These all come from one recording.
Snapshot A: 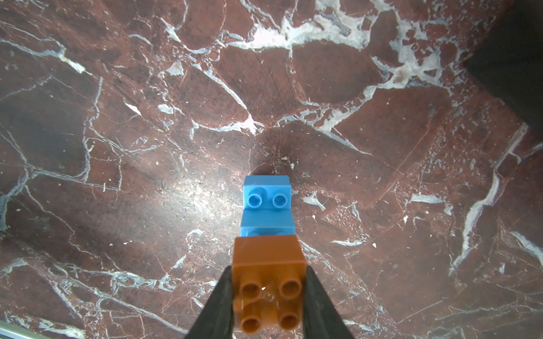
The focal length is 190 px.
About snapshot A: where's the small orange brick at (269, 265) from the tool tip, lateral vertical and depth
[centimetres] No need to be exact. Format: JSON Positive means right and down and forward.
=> {"right_cm": 0, "down_cm": -2, "forward_cm": -1}
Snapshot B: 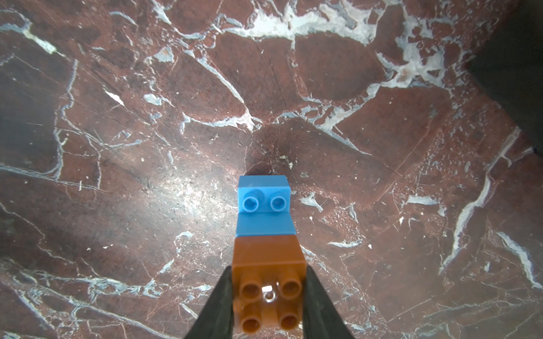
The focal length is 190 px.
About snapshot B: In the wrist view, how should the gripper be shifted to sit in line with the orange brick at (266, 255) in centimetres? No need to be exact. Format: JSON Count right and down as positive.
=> {"right_cm": 0, "down_cm": -2}
